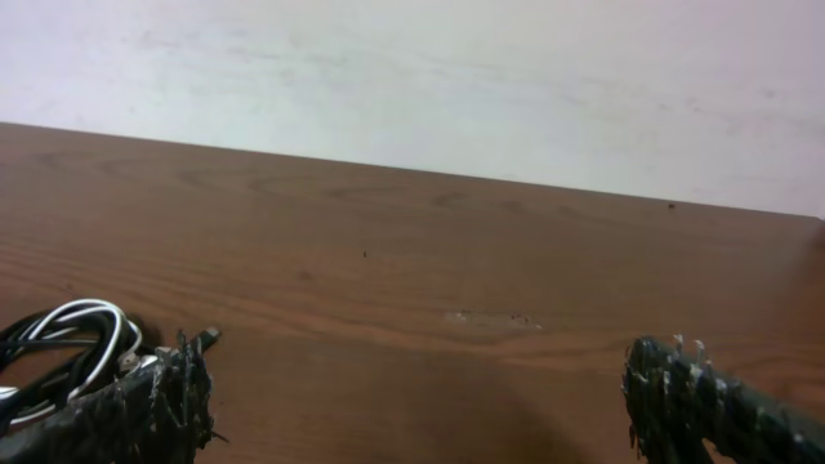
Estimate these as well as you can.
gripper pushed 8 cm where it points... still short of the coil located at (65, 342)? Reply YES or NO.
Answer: YES
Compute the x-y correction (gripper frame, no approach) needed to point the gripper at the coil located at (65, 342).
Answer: Left: 23.9 cm, then down: 11.9 cm
